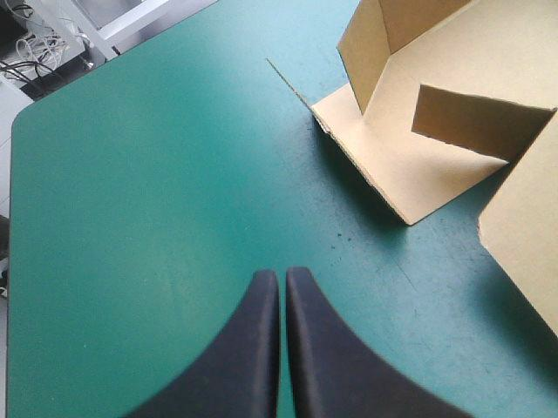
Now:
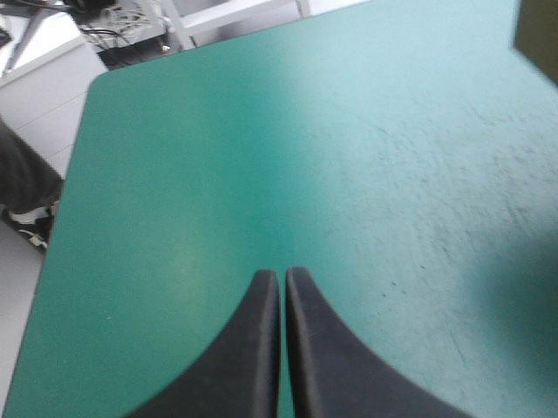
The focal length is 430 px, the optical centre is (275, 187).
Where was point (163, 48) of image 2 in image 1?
[86, 65]
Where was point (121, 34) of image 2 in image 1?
[41, 62]
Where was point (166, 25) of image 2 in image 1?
[85, 42]
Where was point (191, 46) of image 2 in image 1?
[114, 56]
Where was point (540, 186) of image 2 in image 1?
hidden
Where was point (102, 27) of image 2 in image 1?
[19, 60]
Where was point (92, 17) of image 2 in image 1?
[8, 52]
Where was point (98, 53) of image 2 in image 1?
[21, 88]
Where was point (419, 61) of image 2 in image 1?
[323, 22]
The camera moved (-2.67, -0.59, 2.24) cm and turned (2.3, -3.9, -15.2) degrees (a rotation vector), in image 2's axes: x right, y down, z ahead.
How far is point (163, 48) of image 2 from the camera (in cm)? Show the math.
Match in image 1: (86, 65)
Lens distortion: small
Without the rotation = (86, 65) rotated by (-2.3, 3.9, 15.2) degrees = (156, 46)
Shift in x = 156 − 163 = -7 px, too small to triangulate
Estimated depth ≈ 217.0 cm
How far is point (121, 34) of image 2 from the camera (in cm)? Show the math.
Match in image 1: (41, 62)
Lens distortion: small
Without the rotation = (41, 62) rotated by (-2.3, 3.9, 15.2) degrees = (116, 33)
Shift in x = 116 − 121 = -5 px, too small to triangulate
Estimated depth ≈ 203.2 cm
